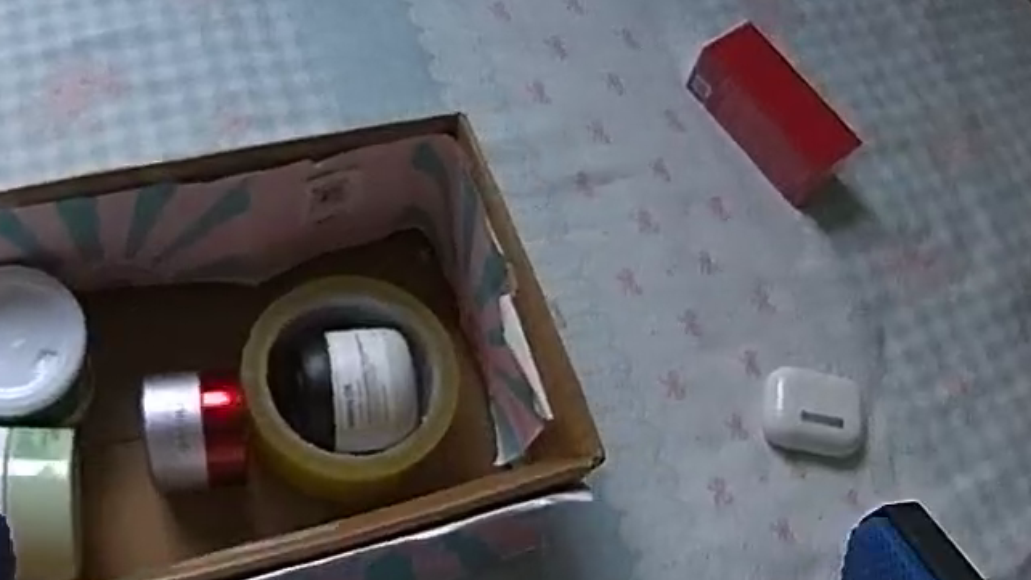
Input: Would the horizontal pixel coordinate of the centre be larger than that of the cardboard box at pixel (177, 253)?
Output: Yes
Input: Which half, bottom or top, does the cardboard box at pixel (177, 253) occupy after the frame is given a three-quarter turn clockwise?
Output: Bottom
